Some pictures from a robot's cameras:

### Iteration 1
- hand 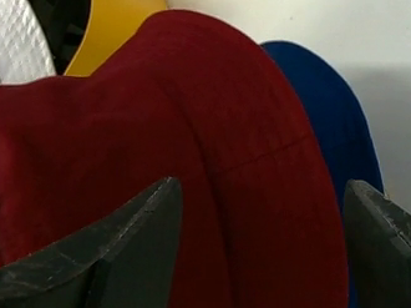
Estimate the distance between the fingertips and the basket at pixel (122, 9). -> 13.4 inches

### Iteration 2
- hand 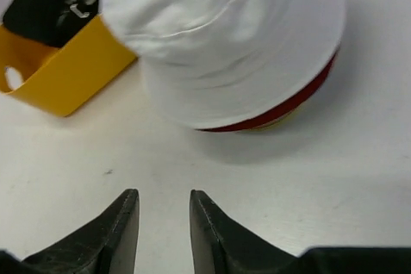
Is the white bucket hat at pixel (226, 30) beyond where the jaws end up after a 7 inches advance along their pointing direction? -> no

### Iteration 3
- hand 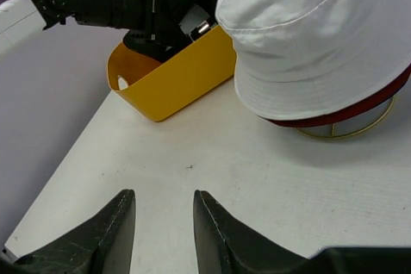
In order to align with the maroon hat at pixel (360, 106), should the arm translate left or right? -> right

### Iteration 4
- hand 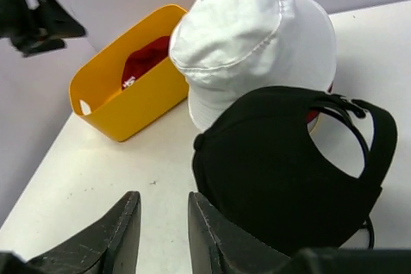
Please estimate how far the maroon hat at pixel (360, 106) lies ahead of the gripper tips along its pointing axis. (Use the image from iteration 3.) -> 7.5 inches
